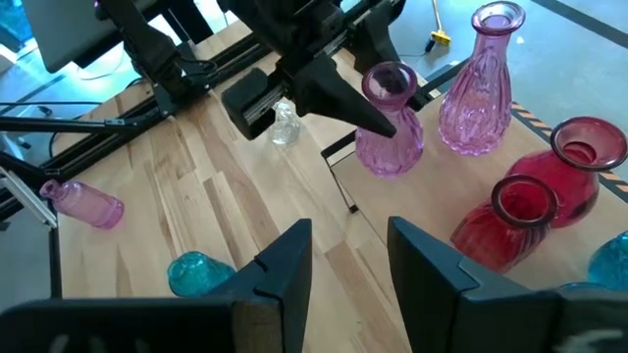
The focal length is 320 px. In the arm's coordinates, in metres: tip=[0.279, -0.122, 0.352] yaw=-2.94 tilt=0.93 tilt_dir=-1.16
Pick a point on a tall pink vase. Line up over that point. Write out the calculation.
Tall pink vase: pixel (474, 119)
Going straight down, the gripper lands at: (405, 328)
Gap right in the image ≈ 0.096 m
Gap up in the image ≈ 0.160 m
Image right, in the arm's axes = (cos(yaw), sin(yaw)) = (cos(-2.94), sin(-2.94)) = (-0.980, -0.200)
Image up, in the arm's axes = (-sin(yaw), cos(yaw)) = (0.200, -0.980)
Move = gap right × image right + gap up × image up = 0.096 × (-0.980, -0.200) + 0.160 × (0.200, -0.980) = (-0.062, -0.176) m
Target = tip + move = (0.279, -0.122) + (-0.062, -0.176) = (0.217, -0.298) m
Distance to move = √((-0.062)² + (-0.176)²) = 0.187 m
Lined up before the move (within 0.02 m)? 0.187 ≥ 0.02, so no
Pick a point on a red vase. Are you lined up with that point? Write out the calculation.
Red vase: pixel (587, 152)
Going straight down, the gripper lands at: (405, 328)
Gap right in the image ≈ 0.147 m
Gap up in the image ≈ 0.085 m
Image right, in the arm's axes = (cos(yaw), sin(yaw)) = (cos(-2.94), sin(-2.94)) = (-0.980, -0.200)
Image up, in the arm's axes = (-sin(yaw), cos(yaw)) = (0.200, -0.980)
Move = gap right × image right + gap up × image up = 0.147 × (-0.980, -0.200) + 0.085 × (0.200, -0.980) = (-0.127, -0.113) m
Target = tip + move = (0.279, -0.122) + (-0.127, -0.113) = (0.152, -0.235) m
Distance to move = √((-0.127)² + (-0.113)²) = 0.170 m
Lined up (within 0.02 m)? 0.170 ≥ 0.02, so no
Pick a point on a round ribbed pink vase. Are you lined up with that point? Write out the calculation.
Round ribbed pink vase: pixel (389, 156)
Going straight down, the gripper lands at: (405, 328)
Gap right in the image ≈ 0.013 m, after correcting for the viewing angle (in raw pixels, the point is left of the landing spot)
Gap up in the image ≈ 0.109 m
Image right, in the arm's axes = (cos(yaw), sin(yaw)) = (cos(-2.94), sin(-2.94)) = (-0.980, -0.200)
Image up, in the arm's axes = (-sin(yaw), cos(yaw)) = (0.200, -0.980)
Move = gap right × image right + gap up × image up = 0.013 × (-0.980, -0.200) + 0.109 × (0.200, -0.980) = (0.009, -0.109) m
Target = tip + move = (0.279, -0.122) + (0.009, -0.109) = (0.288, -0.231) m
Distance to move = √(0.009² + (-0.109)²) = 0.109 m
Lined up (within 0.02 m)? 0.109 ≥ 0.02, so no
